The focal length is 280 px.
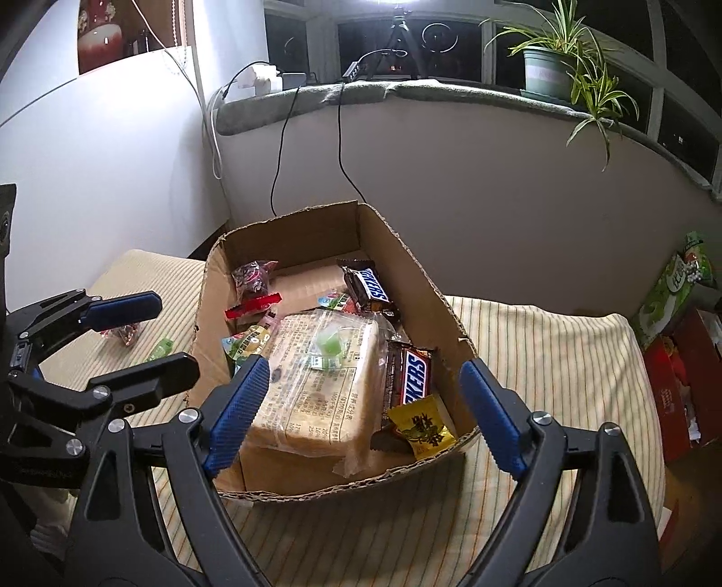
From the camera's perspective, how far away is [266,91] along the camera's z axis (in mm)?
460

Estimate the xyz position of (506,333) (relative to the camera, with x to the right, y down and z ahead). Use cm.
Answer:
(13.0, 4.4, 22.5)

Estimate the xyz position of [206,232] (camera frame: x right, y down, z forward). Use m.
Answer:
(-0.414, -0.140, 0.644)

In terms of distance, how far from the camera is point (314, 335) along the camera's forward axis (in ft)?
0.641

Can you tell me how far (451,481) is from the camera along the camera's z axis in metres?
0.143

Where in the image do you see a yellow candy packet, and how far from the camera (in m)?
[422, 427], 0.144 m

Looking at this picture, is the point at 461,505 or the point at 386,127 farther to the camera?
the point at 386,127

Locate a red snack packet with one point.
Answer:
[122,334]

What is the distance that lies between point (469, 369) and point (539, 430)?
4.4 centimetres

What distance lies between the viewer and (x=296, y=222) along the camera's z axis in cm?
29.2

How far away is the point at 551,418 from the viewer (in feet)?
0.215

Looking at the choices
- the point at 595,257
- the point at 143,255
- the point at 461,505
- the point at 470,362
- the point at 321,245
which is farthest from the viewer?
the point at 595,257

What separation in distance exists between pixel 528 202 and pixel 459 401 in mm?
442

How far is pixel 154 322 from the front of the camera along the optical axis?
26.4 cm

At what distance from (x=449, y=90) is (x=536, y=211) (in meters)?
0.276

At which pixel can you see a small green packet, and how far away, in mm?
(161,349), 230 mm

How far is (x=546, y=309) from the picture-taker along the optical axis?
0.582 meters

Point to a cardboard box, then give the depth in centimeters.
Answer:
(412, 265), 21.4 centimeters

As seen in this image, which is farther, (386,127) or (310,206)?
(310,206)

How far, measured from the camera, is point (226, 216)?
2.293 feet

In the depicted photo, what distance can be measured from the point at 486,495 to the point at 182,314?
0.339 meters
